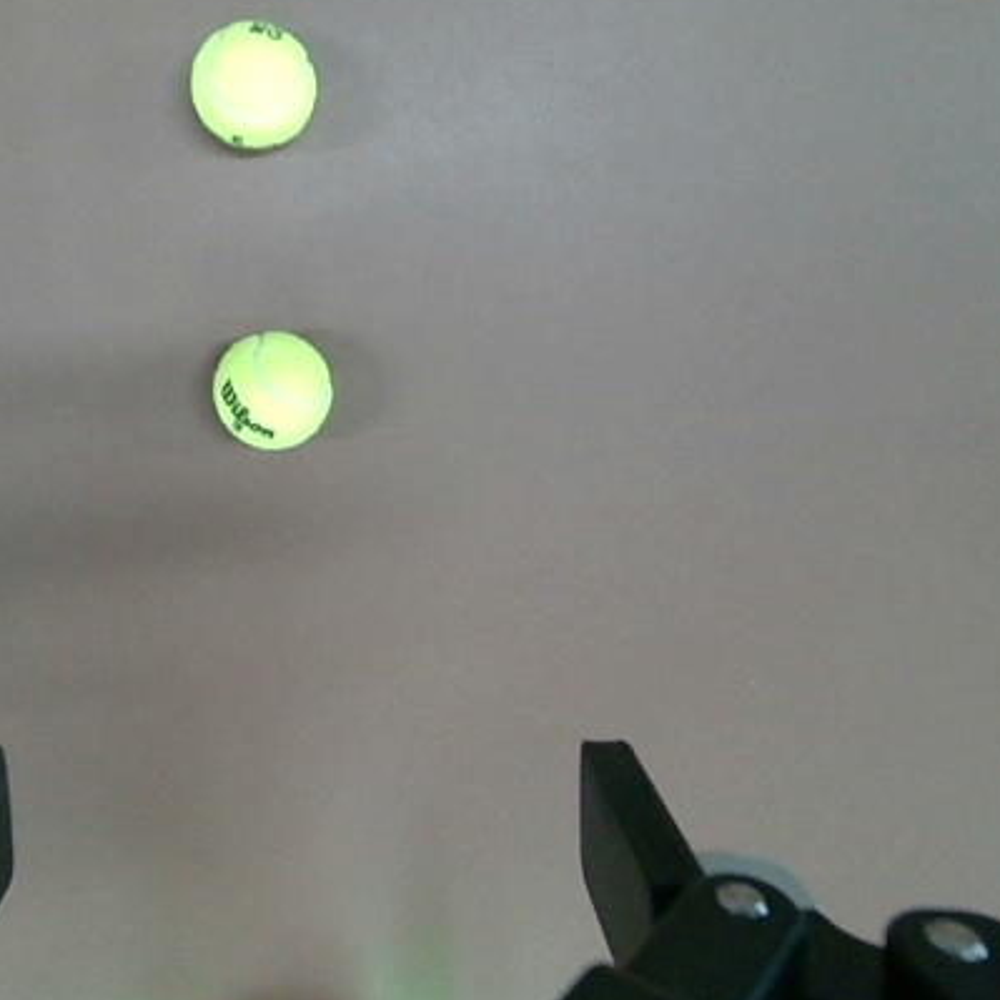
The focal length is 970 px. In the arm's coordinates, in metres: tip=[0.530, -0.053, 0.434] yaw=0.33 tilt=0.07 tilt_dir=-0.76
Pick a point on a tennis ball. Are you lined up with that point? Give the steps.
Tennis ball: at (271, 379)
Spot straight below the gripper: (309, 392)
Offset right in the picture ≈ -0.020 m
Offset up in the picture ≈ 0.008 m
Picture right, in the arm's axes = (cos(yaw), sin(yaw)) = (cos(0.33), sin(0.33)) = (0.946, 0.324)
Picture up, in the arm's axes = (-sin(yaw), cos(yaw)) = (-0.324, 0.946)
Move = offset right × picture right + offset up × picture up = -0.020 × (0.946, 0.324) + 0.008 × (-0.324, 0.946) = (-0.022, 0.001) m
Goal = tip + move = (0.530, -0.053) + (-0.022, 0.001) = (0.508, -0.052) m
Distance to move = √((-0.022)² + 0.001²) = 0.022 m
Lined up (within 0.02 m)? 0.022 ≥ 0.02, so no
